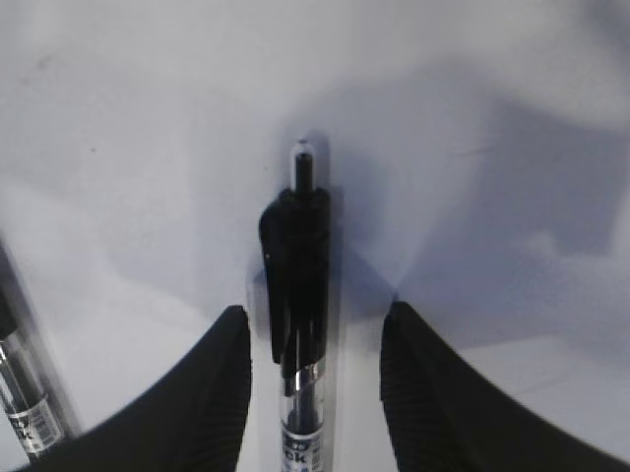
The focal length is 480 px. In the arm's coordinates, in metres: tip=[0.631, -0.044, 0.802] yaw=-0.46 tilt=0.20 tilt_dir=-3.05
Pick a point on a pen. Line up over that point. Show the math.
Pen: pixel (293, 228)
Where the gripper would land: (312, 318)
Gap right in the picture: about -0.004 m
Gap up in the picture: about 0.028 m
Picture right, in the arm's axes = (cos(yaw), sin(yaw)) = (cos(-0.46), sin(-0.46)) = (0.896, -0.444)
Picture up, in the arm's axes = (-sin(yaw), cos(yaw)) = (0.444, 0.896)
Move = gap right * picture right + gap up * picture up = -0.004 * (0.896, -0.444) + 0.028 * (0.444, 0.896) = (0.009, 0.027) m
Goal = tip + move = (0.631, -0.044) + (0.009, 0.027) = (0.640, -0.017) m
Length of the move = sqrt(0.009^2 + 0.027^2) = 0.028 m
Lined up to begin with (within 0.02 m)? 0.028 >= 0.02, so no
